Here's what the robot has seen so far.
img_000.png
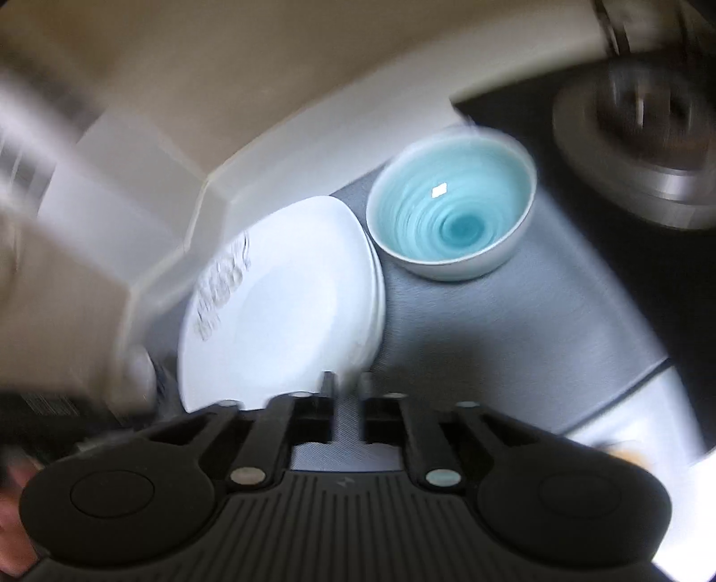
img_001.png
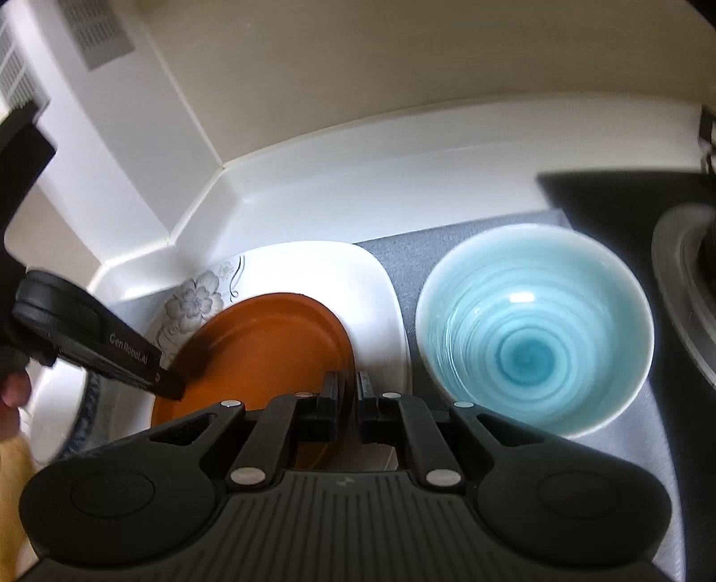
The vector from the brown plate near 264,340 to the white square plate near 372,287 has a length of 7 centimetres.
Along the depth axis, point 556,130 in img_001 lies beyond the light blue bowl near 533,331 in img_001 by 11 centimetres.
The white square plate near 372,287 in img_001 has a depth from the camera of 19 centimetres.
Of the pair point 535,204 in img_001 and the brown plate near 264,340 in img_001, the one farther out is point 535,204 in img_001.
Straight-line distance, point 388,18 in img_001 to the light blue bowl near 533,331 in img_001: 31 centimetres.
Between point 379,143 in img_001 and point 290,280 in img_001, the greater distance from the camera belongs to point 379,143 in img_001.
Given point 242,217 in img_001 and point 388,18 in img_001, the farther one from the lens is point 242,217 in img_001.
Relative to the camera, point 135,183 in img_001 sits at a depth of 27 centimetres.
